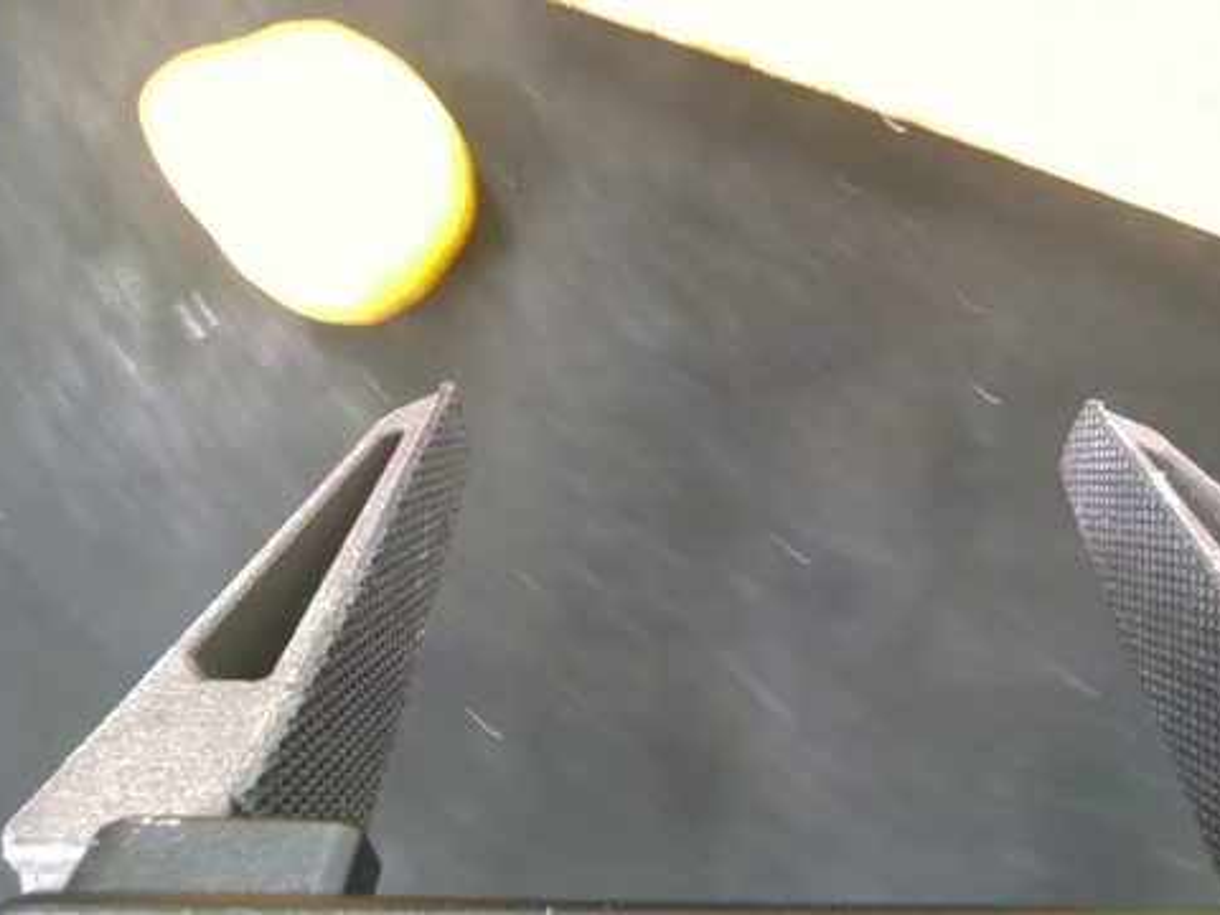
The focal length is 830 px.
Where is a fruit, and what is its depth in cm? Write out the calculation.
Position in the image: (311, 169)
Edge pixels: (215, 243), (420, 77)
Apparent span = √((420 − 215)² + (243 − 77)²) = 264 px
True span ≈ 7.3 cm
Distance from the camera = focal length × true span / apparent span = 830 × 7.3 / 264 = 23.0 cm
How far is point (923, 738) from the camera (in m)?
0.245
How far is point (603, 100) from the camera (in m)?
0.259
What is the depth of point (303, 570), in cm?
9.3
